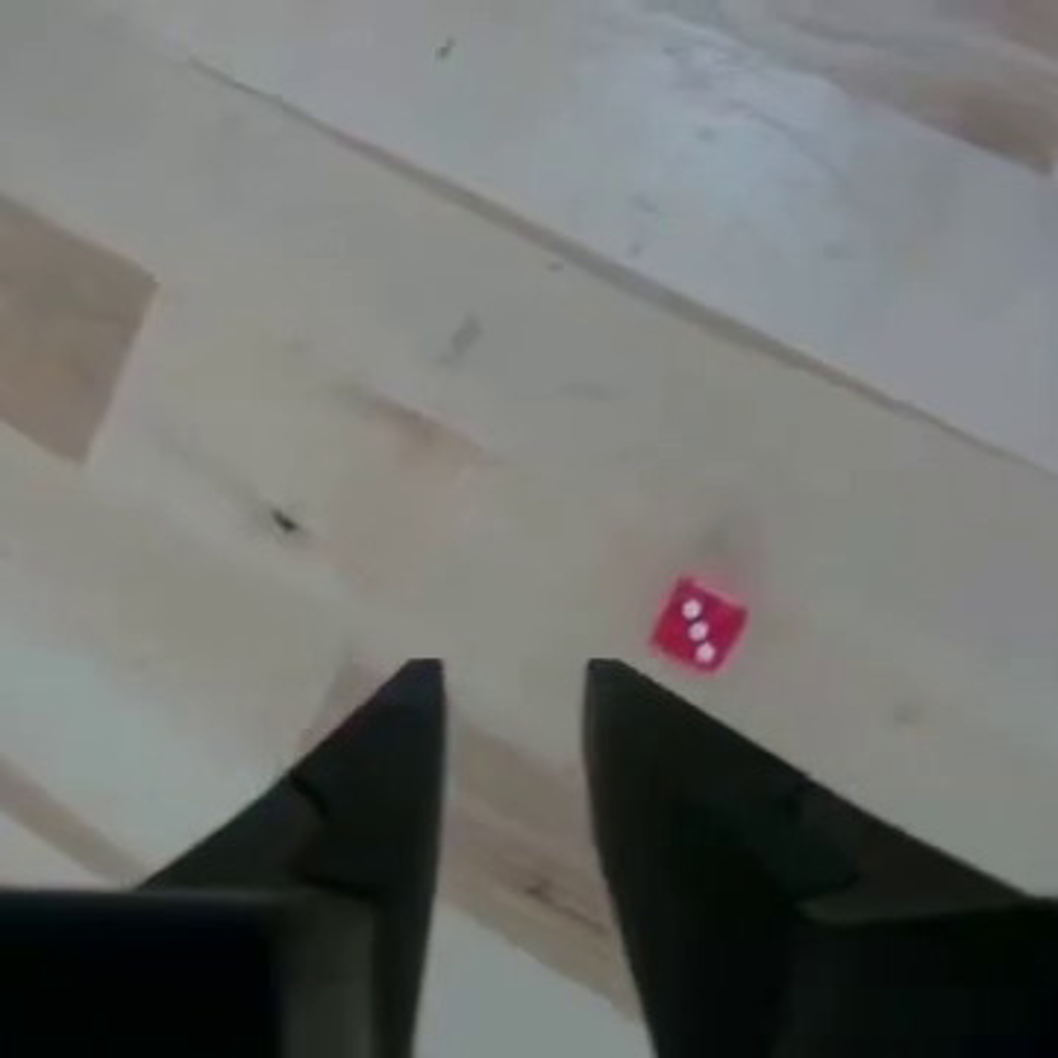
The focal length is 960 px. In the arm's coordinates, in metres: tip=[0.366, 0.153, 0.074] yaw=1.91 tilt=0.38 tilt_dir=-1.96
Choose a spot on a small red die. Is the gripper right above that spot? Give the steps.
Small red die: pixel (700, 621)
Spot straight below the gripper: (600, 578)
Gap right in the picture ≈ 0.019 m
Gap up in the picture ≈ -0.006 m
Picture right, in the arm's axes = (cos(yaw), sin(yaw)) = (cos(1.91), sin(1.91)) = (-0.333, 0.943)
Picture up, in the arm's axes = (-sin(yaw), cos(yaw)) = (-0.943, -0.333)
Move = gap right · picture right + gap up · picture up = 0.019 · (-0.333, 0.943) + (-0.006) · (-0.943, -0.333) = (-0.001, 0.020) m
Target = tip + move = (0.366, 0.153) + (-0.001, 0.020) = (0.365, 0.173) m
Length of the move = √((-0.001)² + 0.020²) = 0.02002 m
Lined up (within 0.02 m)? 0.02002 ≥ 0.02, so no
